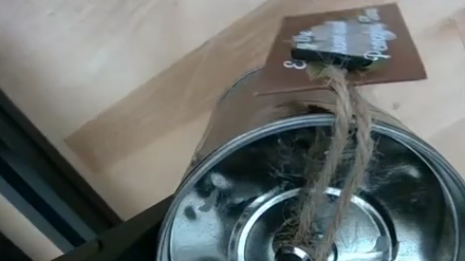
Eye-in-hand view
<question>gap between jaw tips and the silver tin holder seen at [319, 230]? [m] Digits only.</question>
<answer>0.038</answer>
